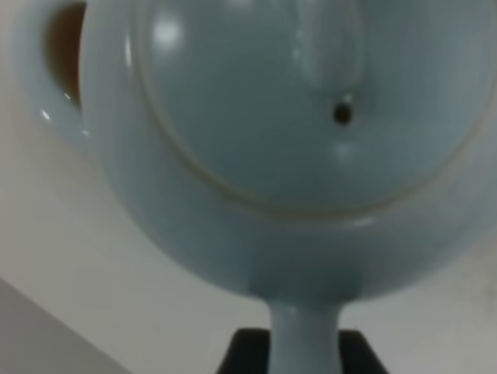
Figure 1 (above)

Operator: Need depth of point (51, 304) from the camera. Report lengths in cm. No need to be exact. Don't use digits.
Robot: Forty centimetres
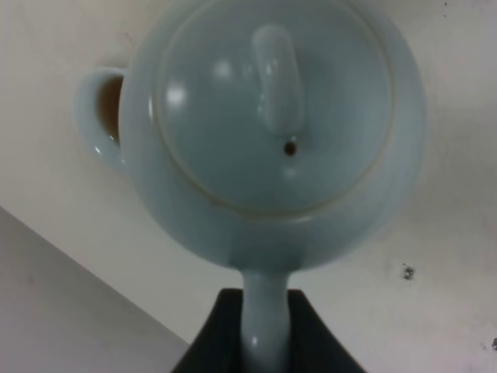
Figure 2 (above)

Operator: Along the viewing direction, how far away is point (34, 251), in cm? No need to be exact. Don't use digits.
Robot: Forty-one centimetres
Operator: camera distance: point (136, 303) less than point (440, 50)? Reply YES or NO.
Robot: NO
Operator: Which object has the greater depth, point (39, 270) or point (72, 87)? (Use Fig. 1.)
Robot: Point (39, 270)
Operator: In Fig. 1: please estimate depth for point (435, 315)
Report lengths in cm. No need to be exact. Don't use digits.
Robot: Thirty centimetres
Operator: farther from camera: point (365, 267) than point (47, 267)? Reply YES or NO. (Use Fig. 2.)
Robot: NO
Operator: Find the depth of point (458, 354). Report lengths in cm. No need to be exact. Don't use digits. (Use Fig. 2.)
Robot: Thirty centimetres
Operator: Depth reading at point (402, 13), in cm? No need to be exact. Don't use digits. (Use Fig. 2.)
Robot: Twenty centimetres
